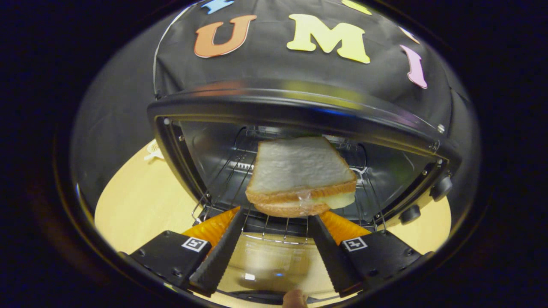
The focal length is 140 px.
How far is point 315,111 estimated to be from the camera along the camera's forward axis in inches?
2.69

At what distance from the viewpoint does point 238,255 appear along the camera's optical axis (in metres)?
0.149

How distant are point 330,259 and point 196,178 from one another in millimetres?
157

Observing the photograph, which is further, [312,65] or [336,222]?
[312,65]

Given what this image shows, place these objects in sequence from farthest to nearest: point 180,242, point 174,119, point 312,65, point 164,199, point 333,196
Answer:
point 312,65 → point 164,199 → point 333,196 → point 174,119 → point 180,242

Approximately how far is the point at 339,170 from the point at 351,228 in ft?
0.226

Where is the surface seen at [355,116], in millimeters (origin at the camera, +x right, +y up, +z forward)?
(43, 27, 66)

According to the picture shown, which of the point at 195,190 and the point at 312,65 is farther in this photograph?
the point at 312,65

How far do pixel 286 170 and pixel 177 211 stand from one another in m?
0.227

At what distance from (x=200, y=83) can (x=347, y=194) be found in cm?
71.1

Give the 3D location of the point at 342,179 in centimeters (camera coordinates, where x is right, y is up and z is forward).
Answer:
(6.3, -2.2, 12.6)

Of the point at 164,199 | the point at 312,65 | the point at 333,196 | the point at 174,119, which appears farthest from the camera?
the point at 312,65

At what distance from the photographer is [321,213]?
0.128 m

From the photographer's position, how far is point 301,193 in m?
0.120

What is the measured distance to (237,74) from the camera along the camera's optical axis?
0.453 metres

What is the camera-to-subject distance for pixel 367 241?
61 mm

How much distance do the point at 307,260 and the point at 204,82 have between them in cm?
75.3

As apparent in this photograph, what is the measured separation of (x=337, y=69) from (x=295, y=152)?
49.4cm

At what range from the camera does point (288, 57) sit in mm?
396

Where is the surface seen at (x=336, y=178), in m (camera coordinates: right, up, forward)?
(0.057, -0.021, 0.128)

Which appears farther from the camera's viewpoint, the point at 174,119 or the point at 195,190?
the point at 195,190

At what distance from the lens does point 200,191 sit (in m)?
0.152

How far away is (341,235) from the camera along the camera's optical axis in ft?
0.278
